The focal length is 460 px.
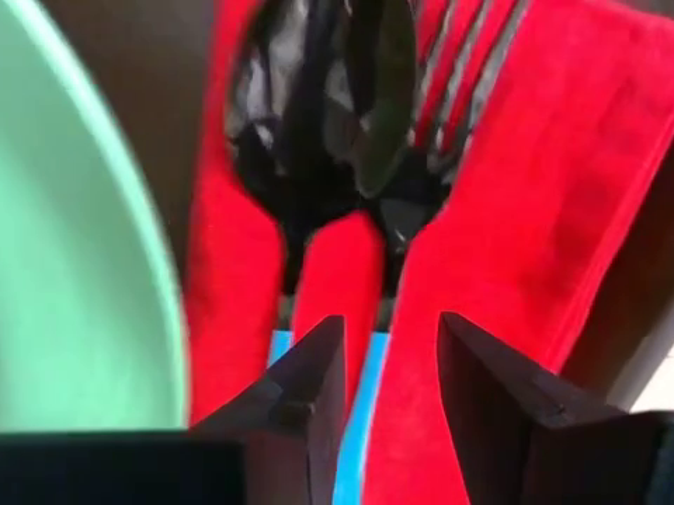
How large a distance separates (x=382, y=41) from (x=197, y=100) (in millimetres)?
51

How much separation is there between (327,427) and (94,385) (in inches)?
3.83

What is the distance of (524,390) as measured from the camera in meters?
0.07

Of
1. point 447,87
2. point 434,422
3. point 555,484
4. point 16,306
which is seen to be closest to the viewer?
point 555,484

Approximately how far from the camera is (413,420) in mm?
149

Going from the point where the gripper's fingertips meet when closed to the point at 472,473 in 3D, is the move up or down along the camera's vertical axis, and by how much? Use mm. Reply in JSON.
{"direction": "down", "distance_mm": 21}

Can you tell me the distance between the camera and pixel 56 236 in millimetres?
121

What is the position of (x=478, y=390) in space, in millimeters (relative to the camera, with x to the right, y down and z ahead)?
(24, 23, 76)

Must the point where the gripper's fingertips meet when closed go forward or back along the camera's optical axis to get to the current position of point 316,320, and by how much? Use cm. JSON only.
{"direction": "forward", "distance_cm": 2.3}

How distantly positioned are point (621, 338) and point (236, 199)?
11.7 centimetres

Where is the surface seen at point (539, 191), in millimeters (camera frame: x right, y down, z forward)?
(53, -16, 118)

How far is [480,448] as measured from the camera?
0.249ft

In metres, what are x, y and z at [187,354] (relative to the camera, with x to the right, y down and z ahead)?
(-0.044, 0.030, 0.135)

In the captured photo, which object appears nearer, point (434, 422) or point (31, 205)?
point (31, 205)

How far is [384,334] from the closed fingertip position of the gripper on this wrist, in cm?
2.5

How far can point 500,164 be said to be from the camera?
0.12 metres

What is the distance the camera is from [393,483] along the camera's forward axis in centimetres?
16.2

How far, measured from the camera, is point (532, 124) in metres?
0.11

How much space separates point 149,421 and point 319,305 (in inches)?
2.34

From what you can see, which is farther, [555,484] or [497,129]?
[497,129]

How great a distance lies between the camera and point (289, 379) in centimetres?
7.1

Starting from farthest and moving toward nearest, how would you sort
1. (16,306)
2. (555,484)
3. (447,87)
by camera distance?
1. (16,306)
2. (447,87)
3. (555,484)

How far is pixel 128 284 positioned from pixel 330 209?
0.188 ft

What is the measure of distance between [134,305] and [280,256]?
0.137 feet

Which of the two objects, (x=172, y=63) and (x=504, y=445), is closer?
(x=504, y=445)

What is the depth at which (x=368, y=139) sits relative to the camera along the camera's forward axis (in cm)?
10.4

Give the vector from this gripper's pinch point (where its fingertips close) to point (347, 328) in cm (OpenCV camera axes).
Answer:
(-0.9, 0.4, 2.5)
